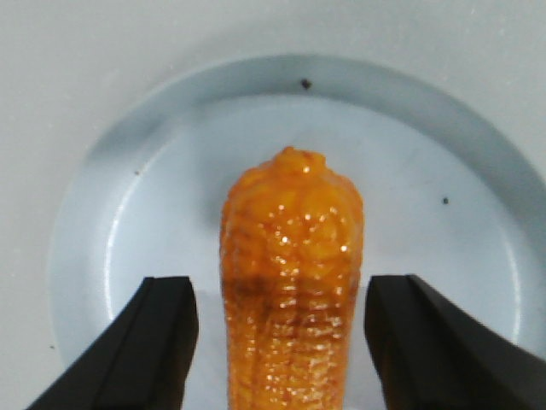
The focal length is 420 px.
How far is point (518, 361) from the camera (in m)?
0.07
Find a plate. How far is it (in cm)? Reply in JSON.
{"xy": [454, 196], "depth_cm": 14.0}
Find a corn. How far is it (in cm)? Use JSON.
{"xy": [293, 219], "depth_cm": 11.2}
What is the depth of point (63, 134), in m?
0.16
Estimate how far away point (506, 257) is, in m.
0.14
